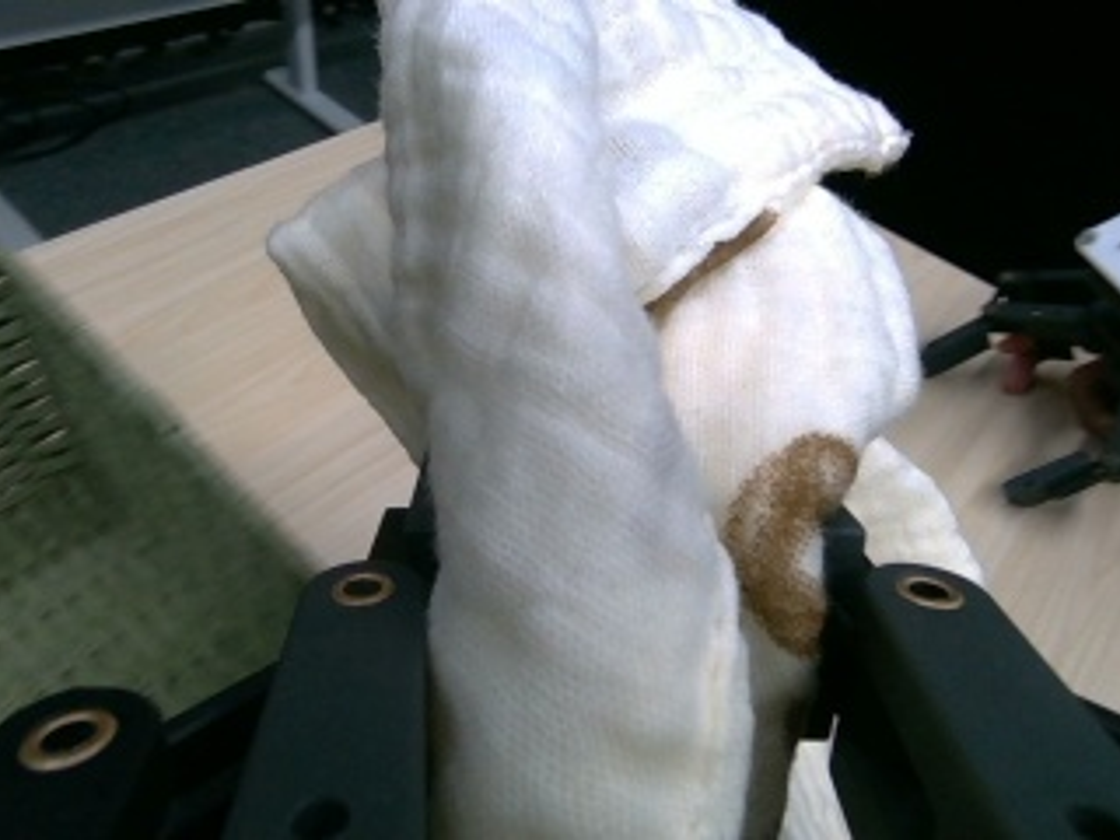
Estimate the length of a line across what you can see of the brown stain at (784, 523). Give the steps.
Physical size ≈ 1.9 cm
Opposite edges: (763, 619), (805, 435)
Apparent size = √((805 - 763)² + (619 - 435)²) = 189 px
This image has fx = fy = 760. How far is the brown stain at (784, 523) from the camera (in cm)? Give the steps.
Distance = focal length · physical size / apparent size = 760 · 1.9 / 189 = 7.6 cm
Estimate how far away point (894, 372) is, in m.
0.088
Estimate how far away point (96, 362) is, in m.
0.230
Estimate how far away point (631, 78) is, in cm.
9.3
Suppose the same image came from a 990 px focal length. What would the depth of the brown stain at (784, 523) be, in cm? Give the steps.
Distance = focal length · physical size / apparent size = 990 · 1.9 / 189 = 10.0 cm
